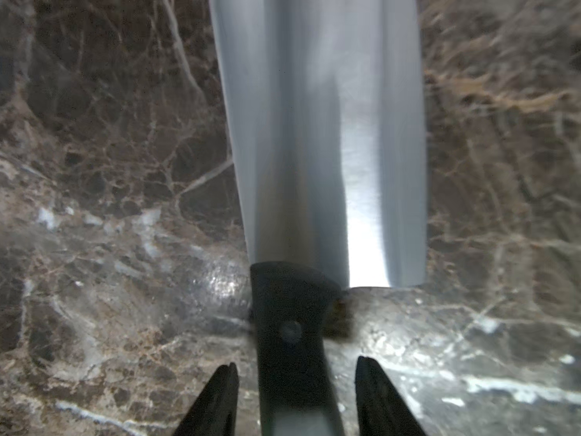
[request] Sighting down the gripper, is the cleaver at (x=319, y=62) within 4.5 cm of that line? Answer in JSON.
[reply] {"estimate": false}
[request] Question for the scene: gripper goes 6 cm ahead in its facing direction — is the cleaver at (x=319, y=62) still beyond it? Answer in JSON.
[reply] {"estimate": false}
